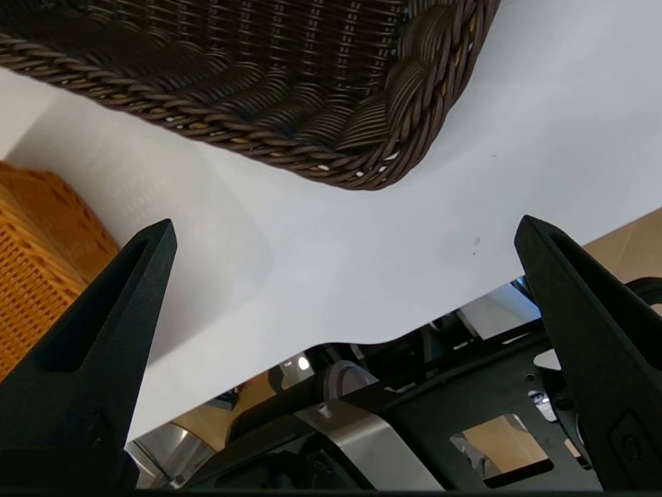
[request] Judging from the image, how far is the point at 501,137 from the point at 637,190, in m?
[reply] 0.083 m
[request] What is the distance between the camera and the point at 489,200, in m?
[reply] 0.289 m
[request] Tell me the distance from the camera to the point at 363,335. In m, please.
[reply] 0.334 m
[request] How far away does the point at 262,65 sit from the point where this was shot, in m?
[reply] 0.278 m
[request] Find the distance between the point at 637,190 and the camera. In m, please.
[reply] 0.271 m
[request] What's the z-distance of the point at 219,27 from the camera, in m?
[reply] 0.277 m
